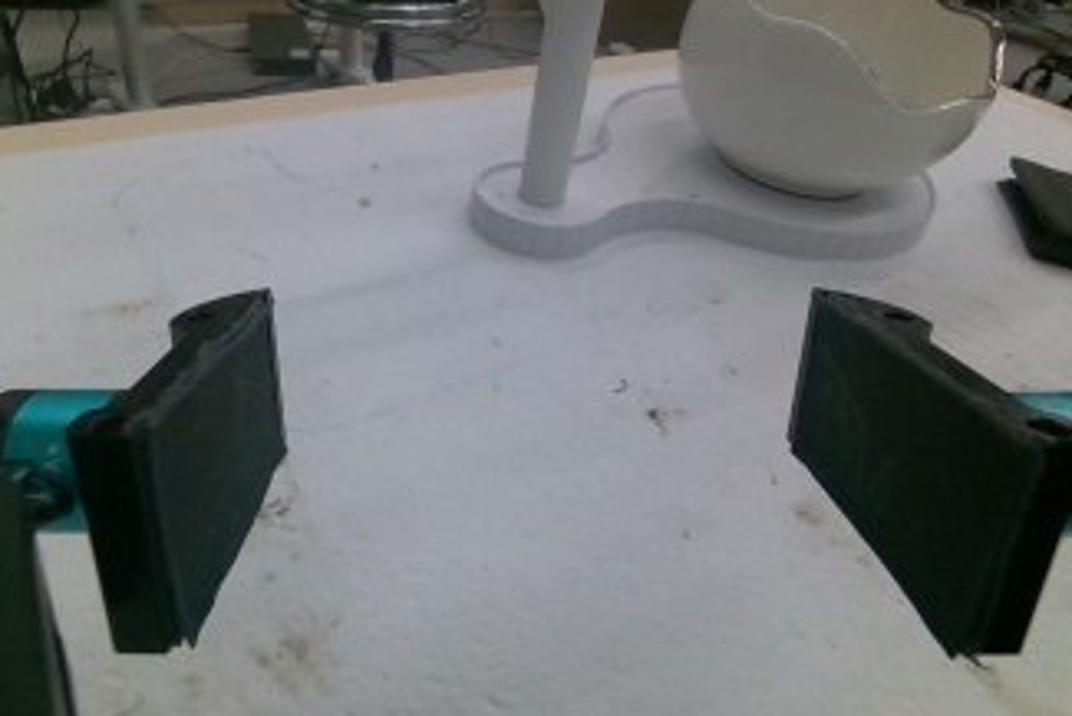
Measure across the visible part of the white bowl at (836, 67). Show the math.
Physical size ≈ 12.4 cm
Edge pixels: (688, 27), (983, 111)
Apparent size = √((983 - 688)² + (111 - 27)²) = 307 px
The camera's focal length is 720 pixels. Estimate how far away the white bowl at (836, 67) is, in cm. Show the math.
Distance from the camera = focal length · physical size / apparent size = 720 · 12.4 / 307 = 29.1 cm
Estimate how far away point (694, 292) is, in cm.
28.4
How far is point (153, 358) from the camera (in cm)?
22.3
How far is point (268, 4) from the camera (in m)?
2.192
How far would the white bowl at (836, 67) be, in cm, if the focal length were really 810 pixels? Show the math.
Distance from the camera = focal length · physical size / apparent size = 810 · 12.4 / 307 = 32.7 cm
